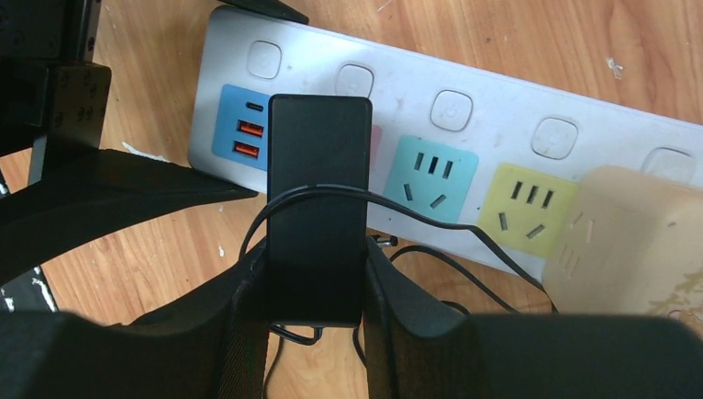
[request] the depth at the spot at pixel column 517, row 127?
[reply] Depth: 6.3 inches.
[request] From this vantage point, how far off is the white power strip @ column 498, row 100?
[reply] Roughly 6.3 inches from the viewpoint.
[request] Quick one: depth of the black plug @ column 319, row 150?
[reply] Around 4.4 inches.
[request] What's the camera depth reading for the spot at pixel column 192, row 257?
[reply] Roughly 9.3 inches.
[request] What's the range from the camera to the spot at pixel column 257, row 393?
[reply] 4.3 inches or so.
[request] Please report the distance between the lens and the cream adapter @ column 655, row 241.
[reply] It's roughly 4.3 inches from the lens.
